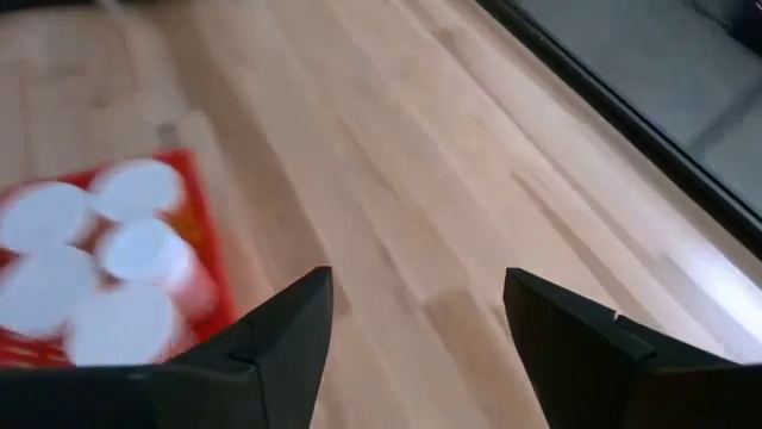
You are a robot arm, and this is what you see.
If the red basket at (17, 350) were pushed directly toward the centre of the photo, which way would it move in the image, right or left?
right

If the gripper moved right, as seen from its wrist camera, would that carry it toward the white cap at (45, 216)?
no

